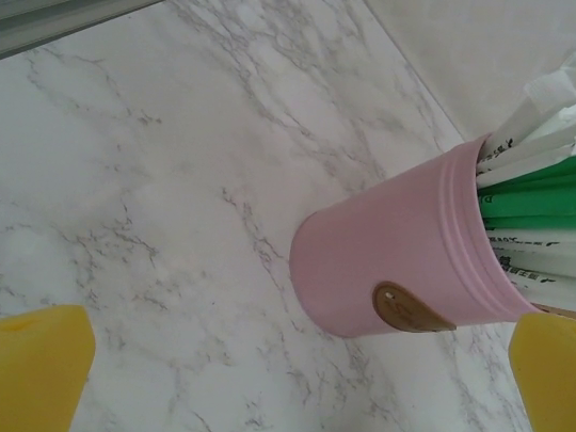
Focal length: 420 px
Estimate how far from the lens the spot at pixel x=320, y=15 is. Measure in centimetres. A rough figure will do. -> I'd say 43 centimetres.
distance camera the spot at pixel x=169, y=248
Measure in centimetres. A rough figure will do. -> Somewhere near 27 centimetres.
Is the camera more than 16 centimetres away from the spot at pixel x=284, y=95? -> Yes.
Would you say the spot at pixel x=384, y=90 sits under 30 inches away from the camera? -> Yes.
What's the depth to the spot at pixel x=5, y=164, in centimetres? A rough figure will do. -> 23 centimetres or so.
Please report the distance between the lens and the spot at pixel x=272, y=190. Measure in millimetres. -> Looks like 328 millimetres.
